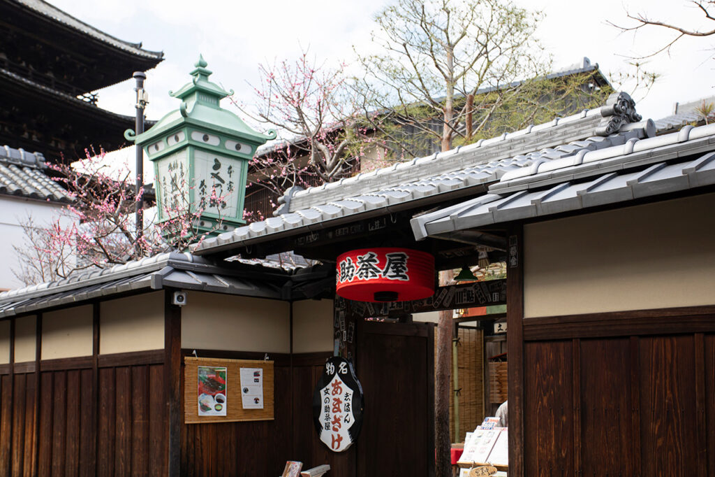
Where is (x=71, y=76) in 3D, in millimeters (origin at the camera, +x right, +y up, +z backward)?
(-12242, 6921, -29922)

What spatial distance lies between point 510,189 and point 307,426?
19.6 feet

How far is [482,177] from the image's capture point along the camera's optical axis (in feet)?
23.2

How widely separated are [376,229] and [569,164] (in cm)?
308

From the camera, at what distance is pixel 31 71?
91.8 feet

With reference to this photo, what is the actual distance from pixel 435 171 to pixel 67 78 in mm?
24909

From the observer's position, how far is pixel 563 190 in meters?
5.77

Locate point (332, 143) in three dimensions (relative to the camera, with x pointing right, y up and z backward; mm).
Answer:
(-753, 2815, -20641)

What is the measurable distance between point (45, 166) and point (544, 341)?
21.7m

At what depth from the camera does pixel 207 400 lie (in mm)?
9969

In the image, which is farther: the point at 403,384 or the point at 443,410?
the point at 443,410

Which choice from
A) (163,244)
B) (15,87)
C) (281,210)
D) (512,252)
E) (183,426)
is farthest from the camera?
(15,87)

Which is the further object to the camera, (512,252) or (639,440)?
(512,252)

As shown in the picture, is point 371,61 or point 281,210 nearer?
point 281,210

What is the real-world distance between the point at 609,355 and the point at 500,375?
1039 centimetres

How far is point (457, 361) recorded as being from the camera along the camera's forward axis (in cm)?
1605

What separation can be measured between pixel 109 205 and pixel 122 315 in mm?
5490

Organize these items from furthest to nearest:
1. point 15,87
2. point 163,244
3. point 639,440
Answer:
point 15,87
point 163,244
point 639,440

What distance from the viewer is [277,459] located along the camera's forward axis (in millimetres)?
10680

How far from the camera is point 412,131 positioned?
20922 millimetres

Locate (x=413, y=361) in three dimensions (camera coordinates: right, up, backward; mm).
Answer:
(866, -1912, -10906)

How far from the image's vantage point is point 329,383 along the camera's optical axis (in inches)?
402

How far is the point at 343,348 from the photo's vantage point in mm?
10133
